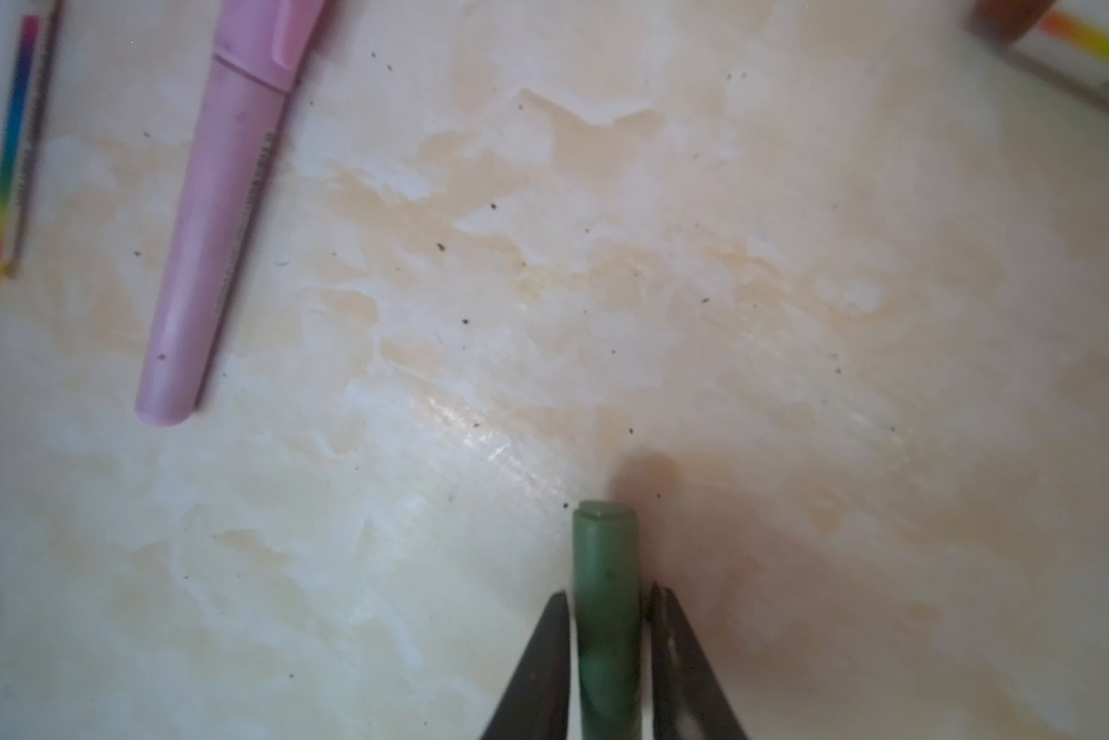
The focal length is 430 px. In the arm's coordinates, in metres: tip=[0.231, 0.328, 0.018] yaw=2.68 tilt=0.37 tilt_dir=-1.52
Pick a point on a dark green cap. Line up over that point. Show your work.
Dark green cap: at (603, 567)
Going straight down, the gripper lands at: (605, 612)
Gap right in the picture ≈ 0.001 m
Gap up in the picture ≈ 0.014 m
Picture right, in the arm's axes = (cos(yaw), sin(yaw)) = (cos(2.68), sin(2.68)) = (-0.895, 0.445)
Picture up, in the arm's axes = (-sin(yaw), cos(yaw)) = (-0.445, -0.895)
Move = gap right × picture right + gap up × picture up = 0.001 × (-0.895, 0.445) + 0.014 × (-0.445, -0.895) = (-0.007, -0.012) m
New position = tip + move = (0.231, 0.328) + (-0.007, -0.012) = (0.224, 0.316) m
Length of the move = √((-0.007)² + (-0.012)²) = 0.014 m
Lined up already (within 0.02 m)? 0.014 < 0.02, so yes
